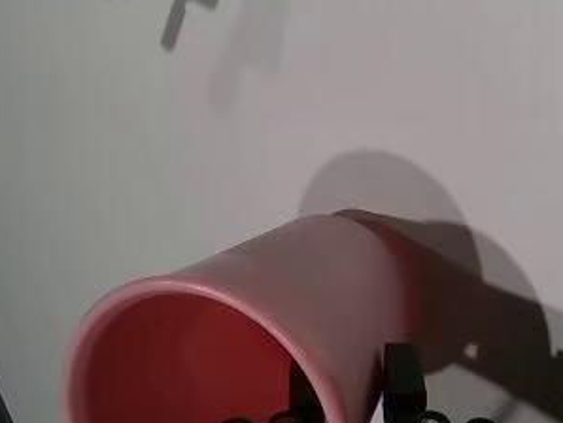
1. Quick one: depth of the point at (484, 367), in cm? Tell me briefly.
Roughly 20.8 centimeters from the viewpoint.
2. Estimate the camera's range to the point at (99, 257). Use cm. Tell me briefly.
35.5 centimeters, roughly.
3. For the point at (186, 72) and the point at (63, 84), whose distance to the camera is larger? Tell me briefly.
The point at (63, 84), by depth.
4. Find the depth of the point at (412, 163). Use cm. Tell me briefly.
It's 21.2 centimeters away.
